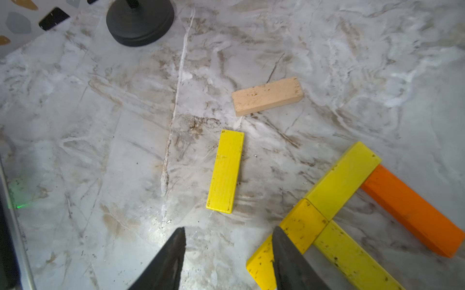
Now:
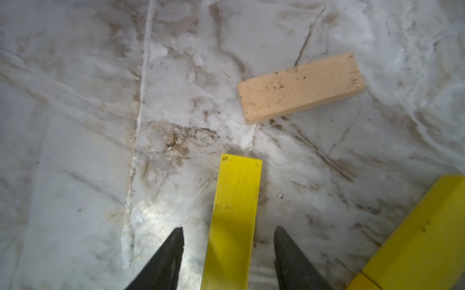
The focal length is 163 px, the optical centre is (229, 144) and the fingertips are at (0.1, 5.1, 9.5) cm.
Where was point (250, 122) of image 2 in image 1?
[238, 114]
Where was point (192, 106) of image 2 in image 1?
[205, 106]
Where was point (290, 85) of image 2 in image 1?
[260, 93]
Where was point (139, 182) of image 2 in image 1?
[172, 148]
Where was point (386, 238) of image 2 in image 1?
[317, 180]
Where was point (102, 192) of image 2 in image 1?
[150, 153]
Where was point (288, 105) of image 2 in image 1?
[259, 104]
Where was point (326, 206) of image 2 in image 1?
[282, 161]
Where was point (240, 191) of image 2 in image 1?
[231, 148]
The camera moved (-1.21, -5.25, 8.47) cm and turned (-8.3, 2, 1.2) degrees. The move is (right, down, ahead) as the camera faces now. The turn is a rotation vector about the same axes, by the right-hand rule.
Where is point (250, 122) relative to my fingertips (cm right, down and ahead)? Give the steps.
In image 1: (238, 114)
Lens distortion: small, but non-square pixels can throw off triangulation
Estimated depth ≈ 12.3 cm
Right of the camera ≈ 1.6 cm
Down from the camera ≈ -1.5 cm
From the fingertips = (right, down, depth) - fingertips = (1.6, -1.5, 12.3) - (0.1, 5.1, 9.5) = (1.5, -6.6, 2.8) cm
If I closed now, would that point be between the fingertips? no
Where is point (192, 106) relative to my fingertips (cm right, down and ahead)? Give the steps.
In image 1: (205, 106)
Lens distortion: small, but non-square pixels can throw off triangulation
Estimated depth ≈ 13.5 cm
Right of the camera ≈ -3.1 cm
Down from the camera ≈ -2.9 cm
From the fingertips = (right, down, depth) - fingertips = (-3.1, -2.9, 13.5) - (0.1, 5.1, 9.5) = (-3.2, -8.0, 4.0) cm
If I closed now, would that point be between the fingertips? no
